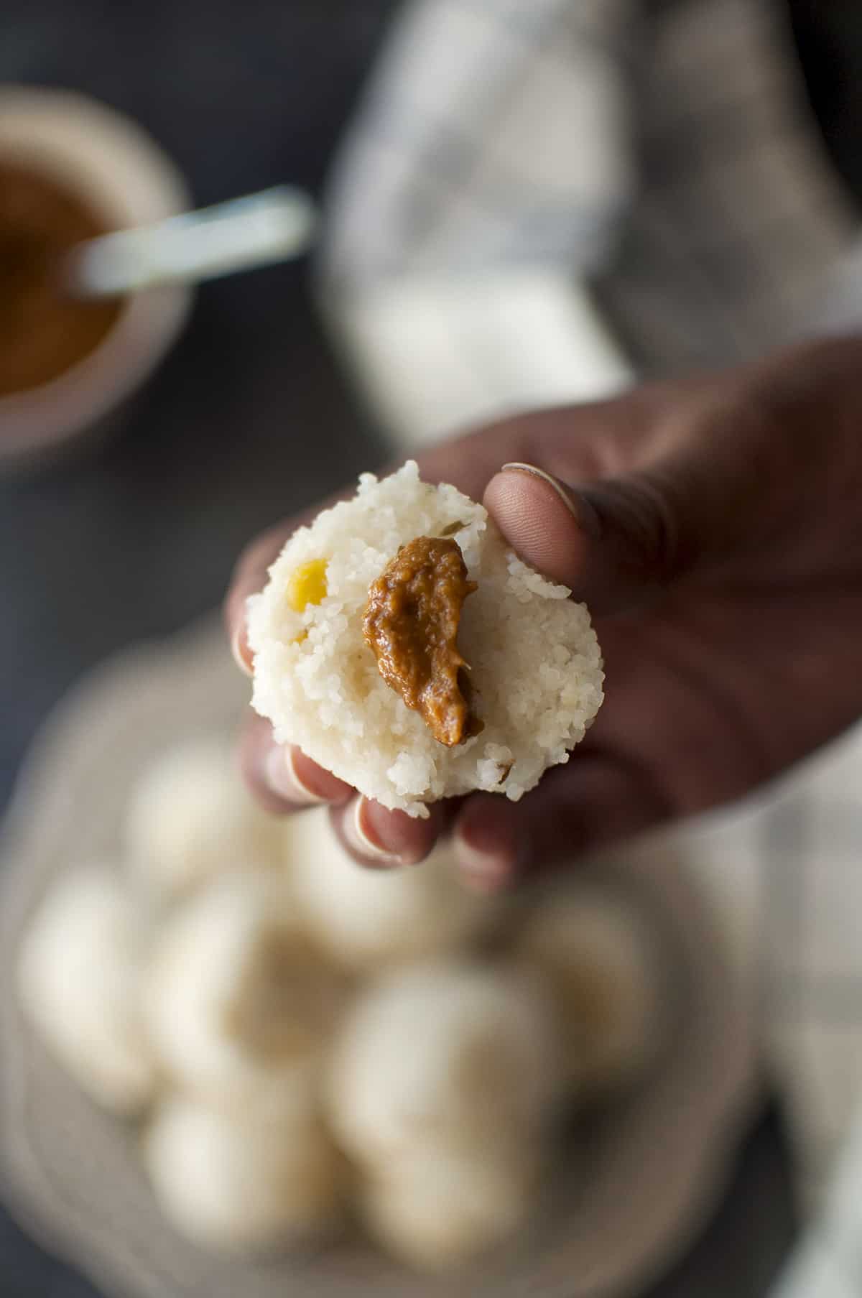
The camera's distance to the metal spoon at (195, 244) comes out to fifty-three centimetres.
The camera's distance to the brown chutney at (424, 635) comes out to twenty-seven centimetres.
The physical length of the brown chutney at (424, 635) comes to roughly three centimetres.
